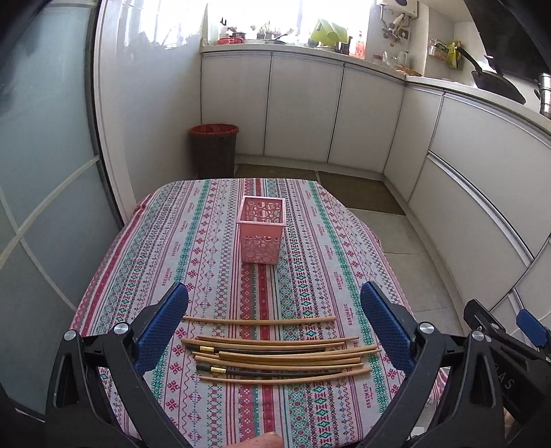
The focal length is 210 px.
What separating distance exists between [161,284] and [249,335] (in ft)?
0.58

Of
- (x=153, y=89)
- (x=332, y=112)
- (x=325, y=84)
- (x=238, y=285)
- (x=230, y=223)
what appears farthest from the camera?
(x=332, y=112)

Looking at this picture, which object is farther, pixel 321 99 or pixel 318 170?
pixel 318 170

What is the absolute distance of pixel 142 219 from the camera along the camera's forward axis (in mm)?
449

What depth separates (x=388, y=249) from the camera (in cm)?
82.4

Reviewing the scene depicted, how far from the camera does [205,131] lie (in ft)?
3.51

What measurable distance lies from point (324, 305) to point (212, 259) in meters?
0.22

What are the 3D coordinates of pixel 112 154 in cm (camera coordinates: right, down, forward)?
(-36.7, -16.1, 35.4)

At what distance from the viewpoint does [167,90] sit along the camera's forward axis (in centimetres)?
67.2

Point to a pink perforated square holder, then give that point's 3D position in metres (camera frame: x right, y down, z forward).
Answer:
(261, 238), at (-0.022, 0.021, 0.344)

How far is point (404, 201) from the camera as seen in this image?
3.413ft

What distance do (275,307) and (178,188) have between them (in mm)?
442

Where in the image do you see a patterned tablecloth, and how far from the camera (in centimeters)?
[213,241], 41.9 centimeters

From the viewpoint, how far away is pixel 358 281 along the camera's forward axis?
369 millimetres

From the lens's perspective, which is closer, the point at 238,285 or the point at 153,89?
the point at 238,285

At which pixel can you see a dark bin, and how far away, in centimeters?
(213, 150), 96.9 centimeters

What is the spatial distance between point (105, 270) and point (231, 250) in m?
0.27

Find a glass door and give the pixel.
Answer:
(41, 172)

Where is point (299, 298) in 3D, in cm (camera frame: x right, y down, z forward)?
(3.9, 12.0, 33.4)

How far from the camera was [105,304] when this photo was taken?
0.866ft

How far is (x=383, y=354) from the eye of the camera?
25.4 centimetres
